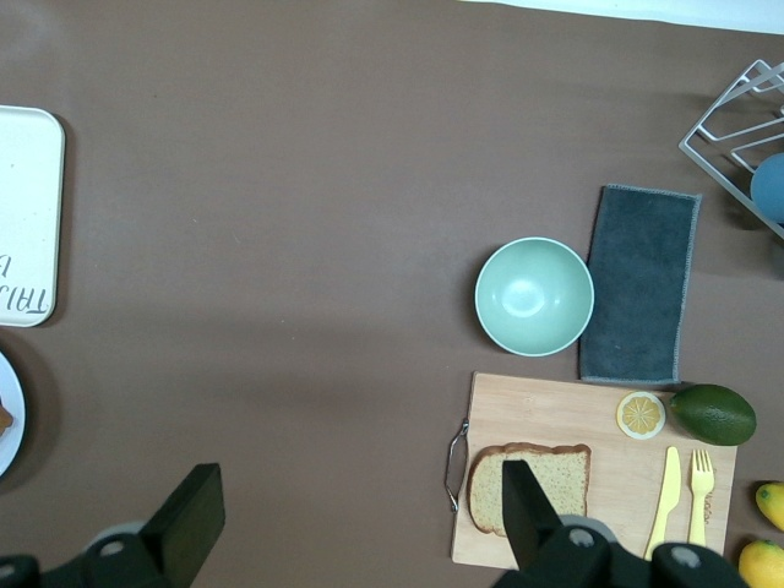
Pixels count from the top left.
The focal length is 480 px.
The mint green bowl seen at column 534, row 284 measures 13.1 cm across.
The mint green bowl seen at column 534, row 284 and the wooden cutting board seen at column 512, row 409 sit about 15.3 cm from each other.
